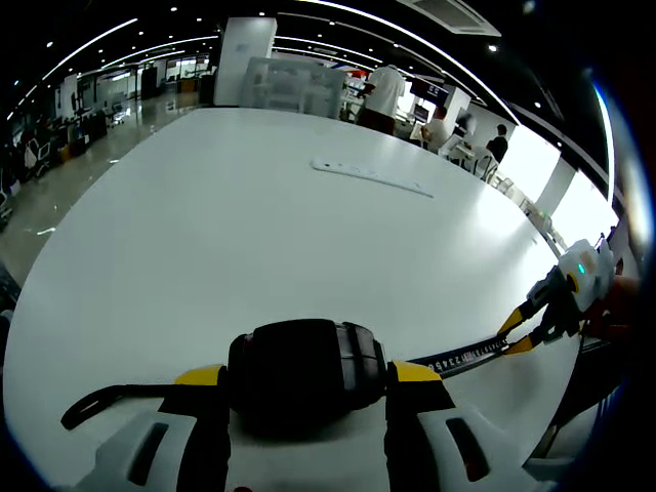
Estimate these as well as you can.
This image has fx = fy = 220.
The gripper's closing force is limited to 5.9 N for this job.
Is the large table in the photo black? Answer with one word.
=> No
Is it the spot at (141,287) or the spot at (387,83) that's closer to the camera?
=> spot at (141,287)
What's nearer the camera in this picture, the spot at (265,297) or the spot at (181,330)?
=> spot at (181,330)
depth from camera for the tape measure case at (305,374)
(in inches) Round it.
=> 3
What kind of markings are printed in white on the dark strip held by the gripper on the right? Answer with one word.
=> Numbers
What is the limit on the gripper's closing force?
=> The gripper's closing force is limited to 5.9 N.
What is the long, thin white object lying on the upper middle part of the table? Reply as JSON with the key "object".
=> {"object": "ruler"}
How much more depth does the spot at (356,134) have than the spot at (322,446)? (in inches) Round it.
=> 21
